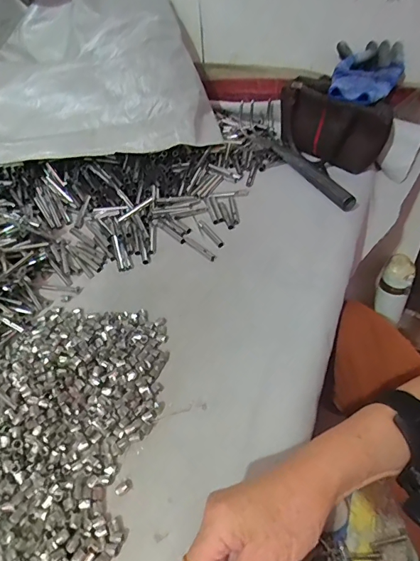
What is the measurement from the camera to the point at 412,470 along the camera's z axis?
32.2 cm

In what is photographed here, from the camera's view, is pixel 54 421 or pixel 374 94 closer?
pixel 54 421

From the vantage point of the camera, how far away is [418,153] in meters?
0.685

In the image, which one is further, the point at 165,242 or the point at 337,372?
the point at 165,242

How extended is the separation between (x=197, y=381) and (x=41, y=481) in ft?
0.594

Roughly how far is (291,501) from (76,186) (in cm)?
61.7

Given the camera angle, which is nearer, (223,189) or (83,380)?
(83,380)

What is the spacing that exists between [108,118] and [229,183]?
24.5 centimetres

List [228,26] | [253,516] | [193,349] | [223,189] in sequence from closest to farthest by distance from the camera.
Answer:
[253,516] → [193,349] → [223,189] → [228,26]

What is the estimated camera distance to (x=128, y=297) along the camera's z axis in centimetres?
56.6

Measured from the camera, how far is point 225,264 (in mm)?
577

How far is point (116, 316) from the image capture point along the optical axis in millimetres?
534

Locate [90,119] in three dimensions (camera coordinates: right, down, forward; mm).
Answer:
(-212, -287, 741)

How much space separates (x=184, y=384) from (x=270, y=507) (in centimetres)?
20.1

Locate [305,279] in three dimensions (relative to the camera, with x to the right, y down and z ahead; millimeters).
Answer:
(120, -2, 527)

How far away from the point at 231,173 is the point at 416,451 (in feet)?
1.766

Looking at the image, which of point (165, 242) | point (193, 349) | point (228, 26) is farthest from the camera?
point (228, 26)

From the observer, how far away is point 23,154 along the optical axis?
27.50 inches

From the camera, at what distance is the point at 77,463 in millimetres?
415

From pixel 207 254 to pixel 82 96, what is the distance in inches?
15.17

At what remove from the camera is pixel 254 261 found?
1.862 feet

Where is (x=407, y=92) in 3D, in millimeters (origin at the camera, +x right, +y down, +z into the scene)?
(322, -306, 683)

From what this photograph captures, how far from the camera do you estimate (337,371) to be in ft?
1.763
